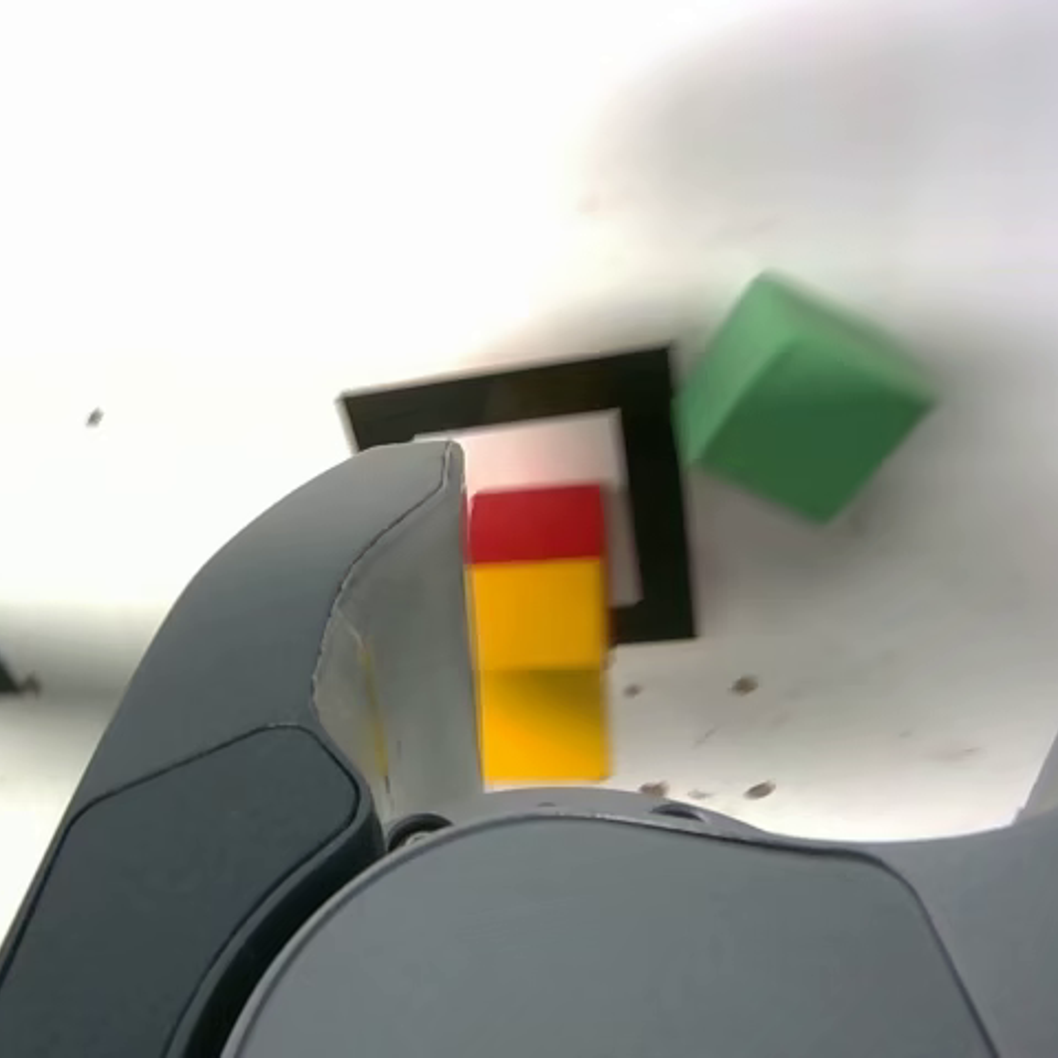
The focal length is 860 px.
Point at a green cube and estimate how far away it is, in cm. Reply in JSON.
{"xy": [799, 402], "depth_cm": 19.4}
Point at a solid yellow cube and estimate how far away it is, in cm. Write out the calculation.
Location: (538, 611)
Edges: (538, 563), (538, 668)
Span in pixels = 668 - 563 = 105 px
Physical span: about 2.8 cm
Distance from the camera = focal length * physical span / span in pixels = 860 * 2.8 / 105 = 22.9 cm
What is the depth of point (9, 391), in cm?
26.9
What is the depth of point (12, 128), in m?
0.223
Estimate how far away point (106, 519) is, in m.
0.293
